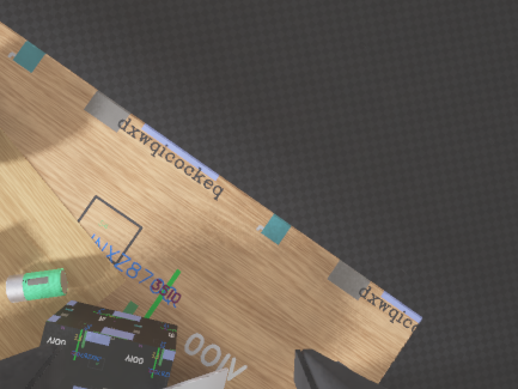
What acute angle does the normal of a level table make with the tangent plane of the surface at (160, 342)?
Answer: 1 degree
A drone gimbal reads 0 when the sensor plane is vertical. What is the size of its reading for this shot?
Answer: 81 degrees
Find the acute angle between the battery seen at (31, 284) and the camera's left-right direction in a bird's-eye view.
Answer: 7 degrees
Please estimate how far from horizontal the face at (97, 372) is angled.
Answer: 0 degrees
